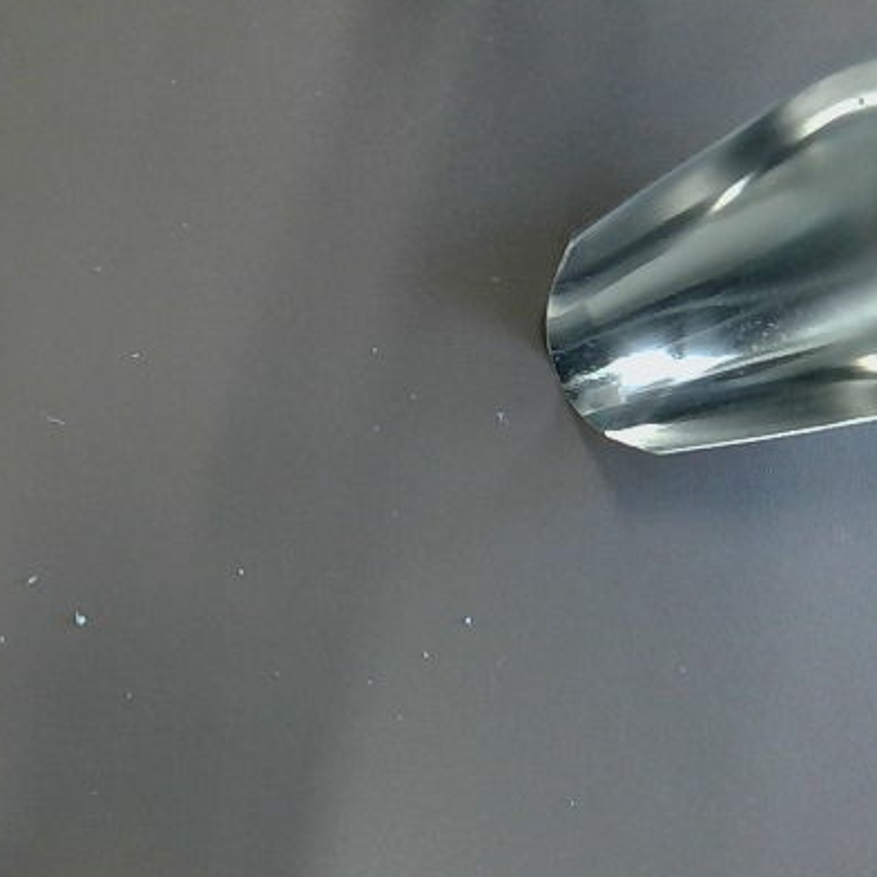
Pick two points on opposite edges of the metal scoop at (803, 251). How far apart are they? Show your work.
Actual size ≈ 9.4 cm
Edge pixels: (778, 108), (834, 424)
Size in the image = sqrt((834 - 778)^2 + (424 - 108)^2) = 321 px
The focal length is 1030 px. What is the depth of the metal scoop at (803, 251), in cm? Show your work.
Distance from the camera = focal length * actual size / size in the image = 1030 * 9.4 / 321 = 30.2 cm
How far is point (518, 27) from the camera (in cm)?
32.9
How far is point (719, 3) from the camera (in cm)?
32.7
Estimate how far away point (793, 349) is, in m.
0.300
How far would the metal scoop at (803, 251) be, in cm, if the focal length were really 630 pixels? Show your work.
Distance from the camera = focal length * actual size / size in the image = 630 * 9.4 / 321 = 18.4 cm
